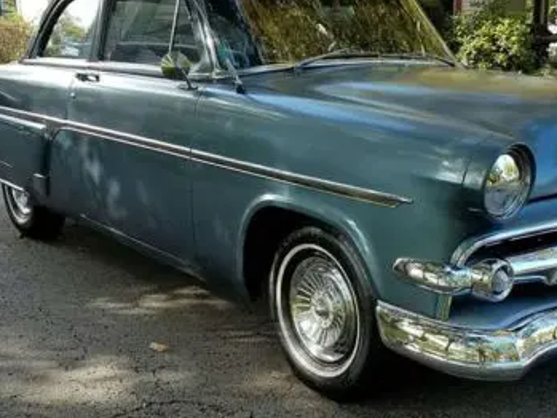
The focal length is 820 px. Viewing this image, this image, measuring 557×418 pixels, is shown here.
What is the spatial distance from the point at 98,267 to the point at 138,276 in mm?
343

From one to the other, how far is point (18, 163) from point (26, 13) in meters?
22.4

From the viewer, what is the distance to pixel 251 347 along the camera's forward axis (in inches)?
155

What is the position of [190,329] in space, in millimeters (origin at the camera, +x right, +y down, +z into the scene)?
(-432, 600, 4160)

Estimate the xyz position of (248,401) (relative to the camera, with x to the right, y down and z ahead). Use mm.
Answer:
(-119, 782, 3378)

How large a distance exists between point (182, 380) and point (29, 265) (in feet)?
6.61

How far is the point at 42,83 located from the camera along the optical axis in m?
4.86

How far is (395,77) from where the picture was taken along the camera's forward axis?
372cm

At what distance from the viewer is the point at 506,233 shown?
2.66 m

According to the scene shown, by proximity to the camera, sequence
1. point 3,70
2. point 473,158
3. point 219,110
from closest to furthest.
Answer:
point 473,158, point 219,110, point 3,70

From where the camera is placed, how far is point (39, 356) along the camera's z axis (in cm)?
390

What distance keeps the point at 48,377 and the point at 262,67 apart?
165 cm

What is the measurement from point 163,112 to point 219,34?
446 mm

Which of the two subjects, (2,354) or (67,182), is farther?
(67,182)

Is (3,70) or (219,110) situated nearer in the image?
(219,110)

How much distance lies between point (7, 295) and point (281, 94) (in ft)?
7.30

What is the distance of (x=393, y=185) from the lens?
108 inches

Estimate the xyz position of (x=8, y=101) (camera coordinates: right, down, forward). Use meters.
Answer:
(-1.67, -0.67, 5.25)

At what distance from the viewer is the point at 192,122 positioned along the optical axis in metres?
3.66

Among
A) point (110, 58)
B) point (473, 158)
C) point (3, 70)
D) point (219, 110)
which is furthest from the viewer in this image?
point (3, 70)

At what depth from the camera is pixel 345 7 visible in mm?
4242

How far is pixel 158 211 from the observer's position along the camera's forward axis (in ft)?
13.0
